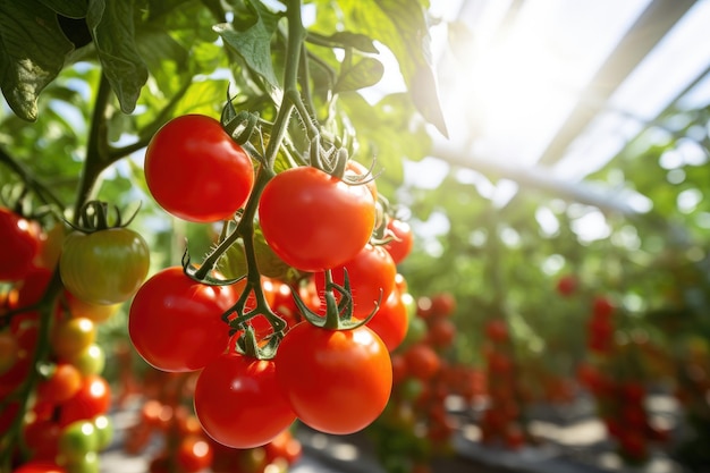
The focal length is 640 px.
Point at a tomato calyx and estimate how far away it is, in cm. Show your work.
Position in the image: (335, 306)
Opposite edges: (296, 304), (379, 307)
Size in the image = sqrt((379 - 296)^2 + (307 - 304)^2) = 83 px
Actual size: about 3.8 cm
Depth = focal length * actual size / size in the image = 640 * 3.8 / 83 = 29.3 cm
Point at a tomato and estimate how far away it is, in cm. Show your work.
Position in the image: (315, 218)
Opposite edges: (259, 205), (371, 230)
Size in the image = sqrt((371 - 259)^2 + (230 - 205)^2) = 115 px
Actual size: about 4.8 cm
Depth = focal length * actual size / size in the image = 640 * 4.8 / 115 = 26.7 cm
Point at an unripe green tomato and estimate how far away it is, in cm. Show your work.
Position in the image: (104, 264)
Opposite edges: (59, 270), (149, 259)
Size in the image = sqrt((149 - 59)^2 + (270 - 259)^2) = 91 px
Actual size: about 5.2 cm
Depth = focal length * actual size / size in the image = 640 * 5.2 / 91 = 36.6 cm
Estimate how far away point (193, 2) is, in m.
0.408
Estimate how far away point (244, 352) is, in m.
0.302
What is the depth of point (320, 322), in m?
0.290
